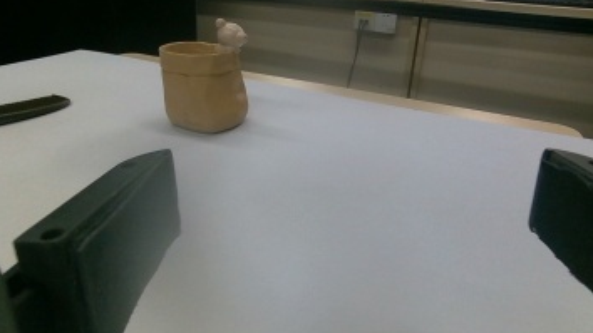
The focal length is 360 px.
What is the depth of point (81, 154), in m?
0.310
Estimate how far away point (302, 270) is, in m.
0.204
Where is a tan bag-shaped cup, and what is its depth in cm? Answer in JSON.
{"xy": [205, 86], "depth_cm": 33.8}
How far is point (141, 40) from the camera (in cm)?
115.3
